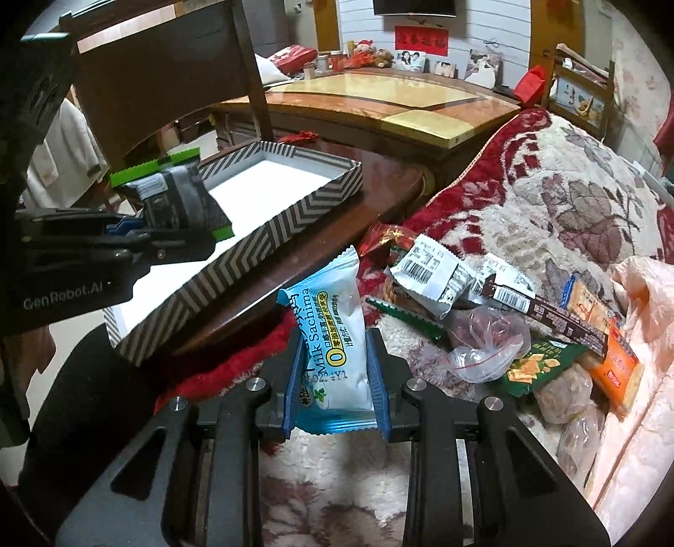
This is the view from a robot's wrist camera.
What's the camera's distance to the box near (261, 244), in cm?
23 cm.

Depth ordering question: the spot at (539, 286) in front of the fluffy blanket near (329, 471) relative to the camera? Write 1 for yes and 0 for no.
0

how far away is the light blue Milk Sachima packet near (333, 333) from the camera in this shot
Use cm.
11 cm.

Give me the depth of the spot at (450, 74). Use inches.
52 in.

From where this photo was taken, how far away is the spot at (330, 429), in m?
0.10 m.

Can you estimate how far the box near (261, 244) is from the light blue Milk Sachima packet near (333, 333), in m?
0.15 m.

